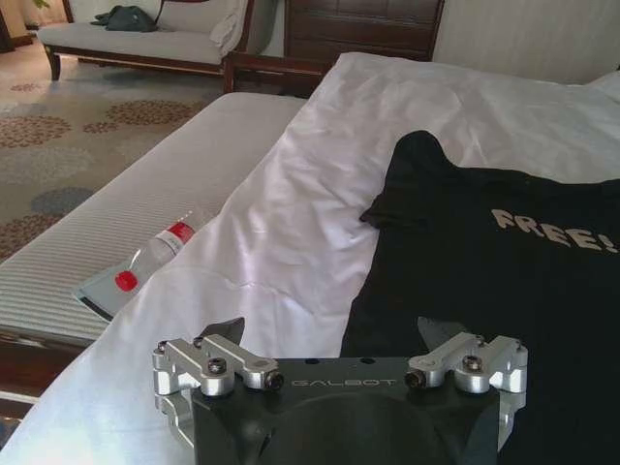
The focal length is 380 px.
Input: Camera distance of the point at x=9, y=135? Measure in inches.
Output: 85.6 inches.
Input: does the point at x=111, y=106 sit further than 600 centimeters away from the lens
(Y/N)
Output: N.
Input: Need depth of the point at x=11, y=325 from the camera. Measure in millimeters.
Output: 575 millimeters.
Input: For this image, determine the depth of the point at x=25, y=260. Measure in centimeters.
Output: 69.6 centimeters.
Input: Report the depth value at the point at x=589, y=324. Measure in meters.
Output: 0.387 meters.
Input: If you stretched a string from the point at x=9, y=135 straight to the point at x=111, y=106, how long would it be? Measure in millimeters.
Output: 713 millimeters.
